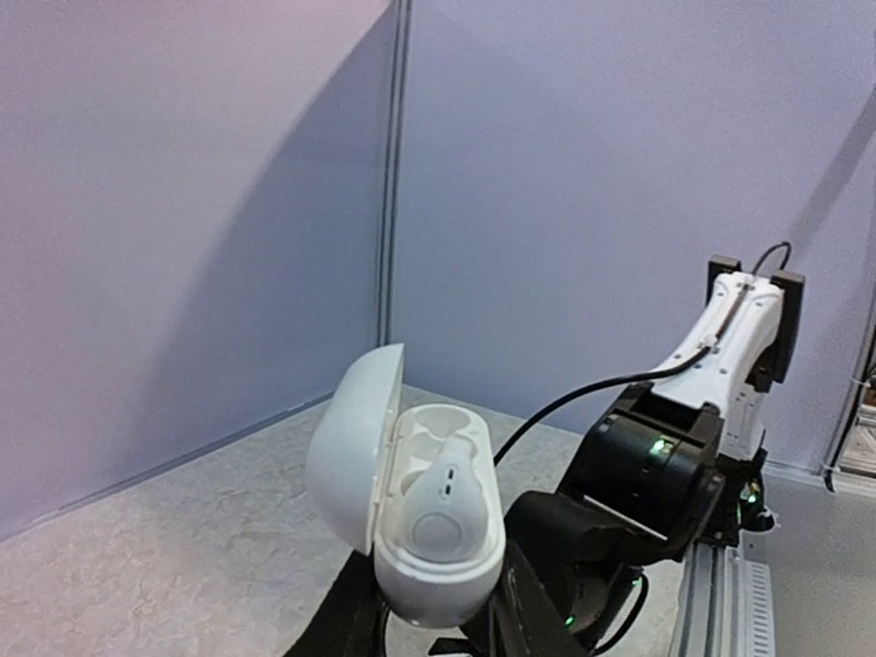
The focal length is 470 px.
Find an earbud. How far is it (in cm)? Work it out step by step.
Location: (445, 516)
Opposite edges: (404, 500), (485, 500)
Apparent size = 485 - 404 = 81 px
Physical size: about 1.3 cm
Depth = focal length * physical size / apparent size = 470 * 1.3 / 81 = 7.5 cm
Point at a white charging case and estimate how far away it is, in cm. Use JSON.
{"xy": [370, 451], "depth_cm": 7.5}
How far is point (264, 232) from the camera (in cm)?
76.3
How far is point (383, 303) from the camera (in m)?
1.099
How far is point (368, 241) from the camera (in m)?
1.025
